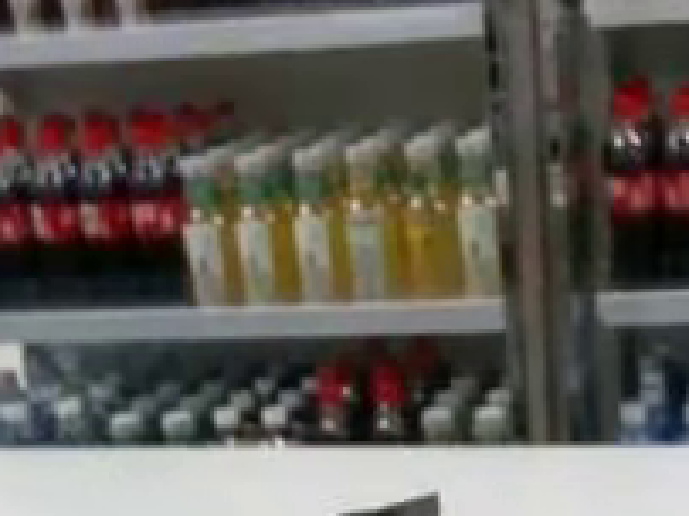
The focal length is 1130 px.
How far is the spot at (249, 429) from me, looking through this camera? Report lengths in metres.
about 1.56 meters

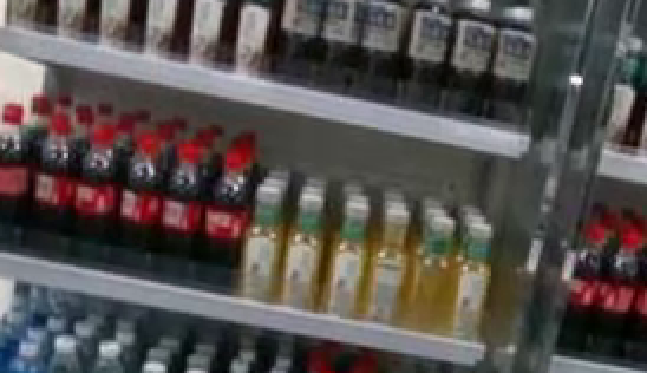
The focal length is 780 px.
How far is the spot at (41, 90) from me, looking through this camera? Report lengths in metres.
about 1.64 meters

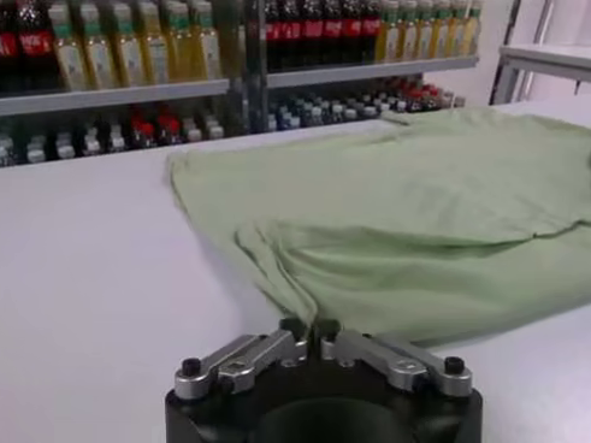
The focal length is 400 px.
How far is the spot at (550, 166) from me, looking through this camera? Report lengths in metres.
about 0.47 meters

